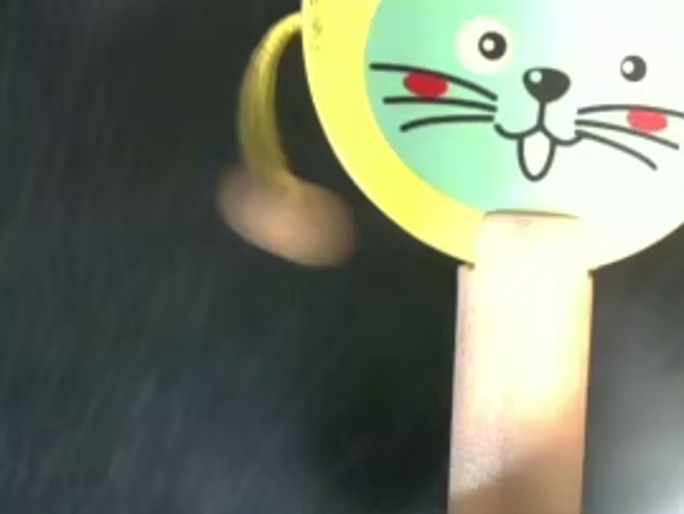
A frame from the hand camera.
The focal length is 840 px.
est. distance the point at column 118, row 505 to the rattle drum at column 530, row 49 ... 13.5 centimetres
